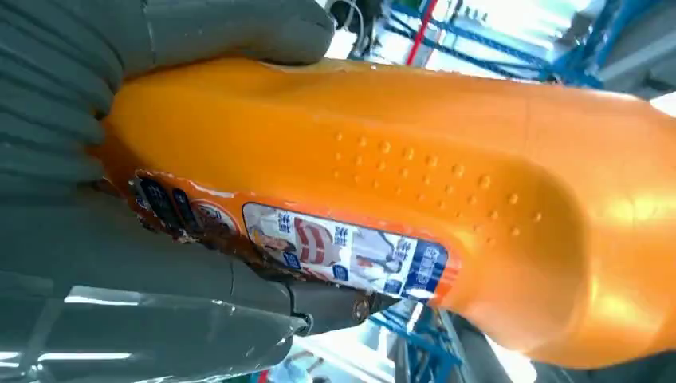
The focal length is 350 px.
Q: Is pixel 634,87 nearer to the camera than pixel 348,22, or the other way round?
A: Pixel 348,22.
Q: Distance of pixel 634,87 relative to pixel 348,22, in metres? No need to be exact.
A: Approximately 4.1 meters.
